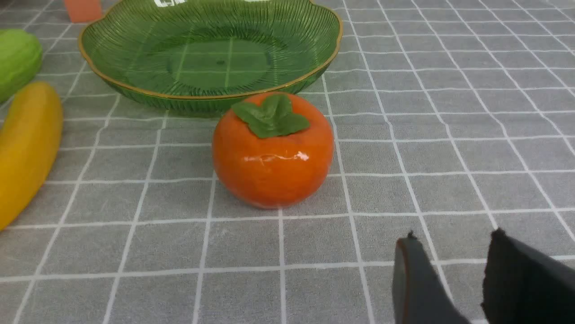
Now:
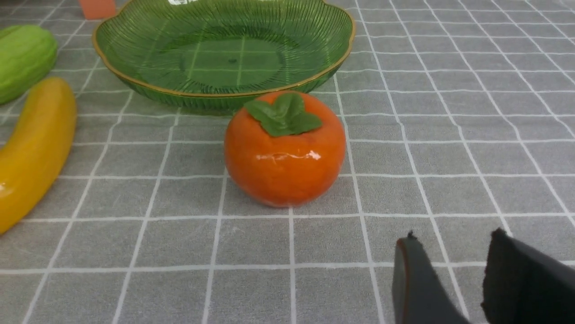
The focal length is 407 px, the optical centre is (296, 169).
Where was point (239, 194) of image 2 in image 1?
[228, 196]
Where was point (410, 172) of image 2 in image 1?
[399, 170]
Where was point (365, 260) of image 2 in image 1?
[355, 259]
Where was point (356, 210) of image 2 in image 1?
[345, 210]
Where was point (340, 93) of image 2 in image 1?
[329, 94]
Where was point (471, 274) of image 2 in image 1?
[460, 271]
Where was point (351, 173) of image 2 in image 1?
[340, 173]
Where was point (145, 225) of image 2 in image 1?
[133, 229]
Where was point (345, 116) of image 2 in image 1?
[333, 116]
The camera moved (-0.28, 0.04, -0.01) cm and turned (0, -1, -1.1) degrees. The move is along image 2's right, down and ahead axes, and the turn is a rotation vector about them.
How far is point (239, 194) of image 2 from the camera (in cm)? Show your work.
Same point in image 1: (228, 196)
Lens distortion: small
With the camera's turn undone = (228, 196) rotated by (0, 1, 1.1) degrees = (235, 195)
Disparity in x = 235 − 239 = -4 px, too small to triangulate
Depth by eye ≈ 28.8 cm
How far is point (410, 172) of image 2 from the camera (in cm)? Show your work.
Same point in image 1: (399, 170)
Lens distortion: small
With the camera's turn undone = (399, 170) rotated by (0, 1, 1.1) degrees = (407, 172)
Disparity in x = 407 − 410 = -3 px, too small to triangulate
Depth by eye ≈ 30.9 cm
